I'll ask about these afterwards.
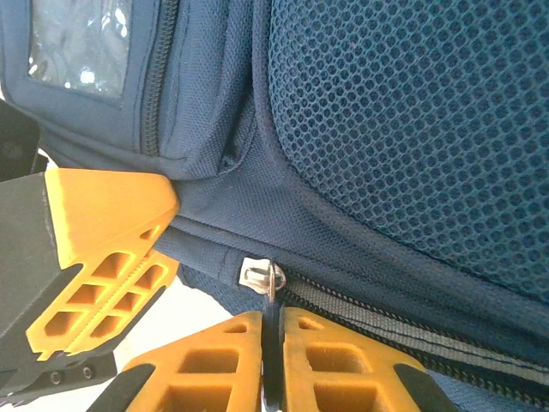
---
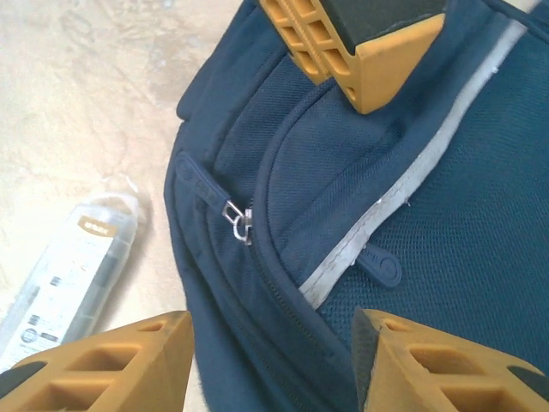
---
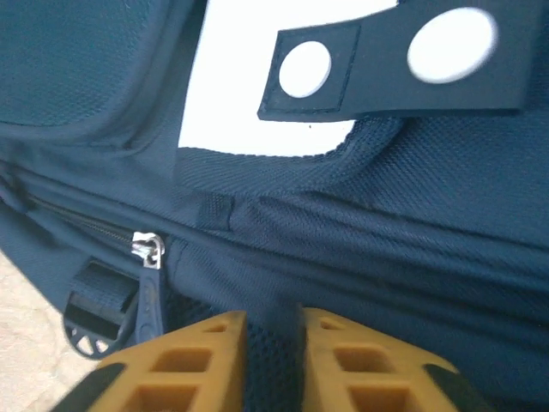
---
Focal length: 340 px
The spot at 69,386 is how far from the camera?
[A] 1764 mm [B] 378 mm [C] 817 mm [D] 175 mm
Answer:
D
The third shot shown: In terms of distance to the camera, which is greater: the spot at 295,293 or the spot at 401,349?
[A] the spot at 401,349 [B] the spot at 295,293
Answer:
B
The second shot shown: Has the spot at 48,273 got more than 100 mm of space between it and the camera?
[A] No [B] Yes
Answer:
B
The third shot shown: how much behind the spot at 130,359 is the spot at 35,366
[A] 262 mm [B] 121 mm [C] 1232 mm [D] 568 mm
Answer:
B
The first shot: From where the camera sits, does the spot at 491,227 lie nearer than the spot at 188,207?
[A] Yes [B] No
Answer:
A
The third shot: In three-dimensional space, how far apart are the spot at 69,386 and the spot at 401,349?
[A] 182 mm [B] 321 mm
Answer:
A
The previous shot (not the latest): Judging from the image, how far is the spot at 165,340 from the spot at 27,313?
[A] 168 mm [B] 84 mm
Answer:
A
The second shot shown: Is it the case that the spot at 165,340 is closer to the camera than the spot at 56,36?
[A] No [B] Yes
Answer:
B
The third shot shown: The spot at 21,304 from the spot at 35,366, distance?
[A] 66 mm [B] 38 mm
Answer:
B
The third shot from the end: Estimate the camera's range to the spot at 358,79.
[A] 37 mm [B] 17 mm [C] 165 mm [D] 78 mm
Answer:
D
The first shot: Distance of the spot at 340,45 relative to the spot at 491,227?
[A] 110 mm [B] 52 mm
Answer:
B
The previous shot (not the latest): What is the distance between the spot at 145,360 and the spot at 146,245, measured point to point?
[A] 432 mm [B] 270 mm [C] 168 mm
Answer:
C
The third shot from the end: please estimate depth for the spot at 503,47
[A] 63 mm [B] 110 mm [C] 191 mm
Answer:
A
